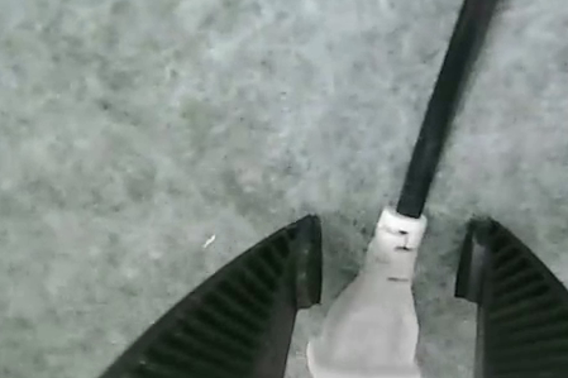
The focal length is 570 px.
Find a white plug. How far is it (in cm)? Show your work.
Pixel: (363, 349)
Opposite edges: (325, 319), (416, 322)
Size in the image = sqrt((416 - 325)^2 + (322 - 319)^2) = 91 px
Physical size: about 1.9 cm
Depth = focal length * physical size / size in the image = 570 * 1.9 / 91 = 11.9 cm
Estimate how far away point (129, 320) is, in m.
0.134
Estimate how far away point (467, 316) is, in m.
0.127
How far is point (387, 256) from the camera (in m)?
0.115
